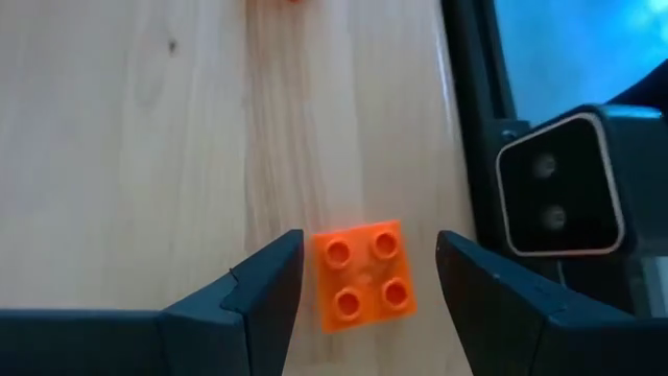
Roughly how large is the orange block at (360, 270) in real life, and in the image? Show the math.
True size ≈ 3.5 cm
Opposite edges: (352, 228), (370, 323)
Apparent size = √((370 - 352)² + (323 - 228)²) = 97 px
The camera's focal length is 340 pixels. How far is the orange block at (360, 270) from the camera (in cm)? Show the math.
Distance = focal length × true size / apparent size = 340 × 3.5 / 97 = 12.3 cm
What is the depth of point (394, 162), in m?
0.159
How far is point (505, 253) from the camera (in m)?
0.145
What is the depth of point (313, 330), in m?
0.133
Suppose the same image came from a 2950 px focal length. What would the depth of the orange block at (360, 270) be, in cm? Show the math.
Distance = focal length × true size / apparent size = 2950 × 3.5 / 97 = 106.4 cm
